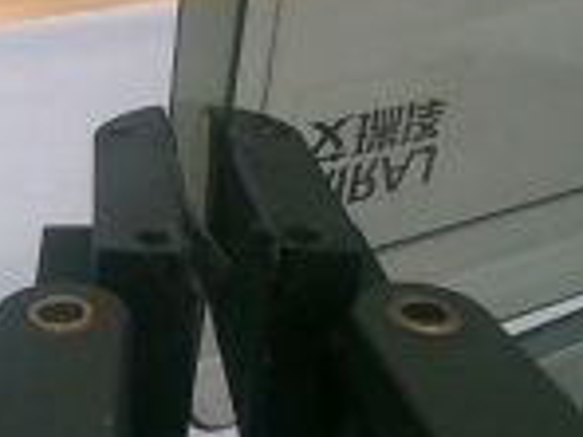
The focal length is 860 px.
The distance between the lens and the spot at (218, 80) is 107 millimetres.
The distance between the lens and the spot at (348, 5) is 120 millimetres.
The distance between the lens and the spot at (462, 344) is 73 millimetres.
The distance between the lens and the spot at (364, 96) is 134 millimetres.
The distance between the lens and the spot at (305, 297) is 80 millimetres.
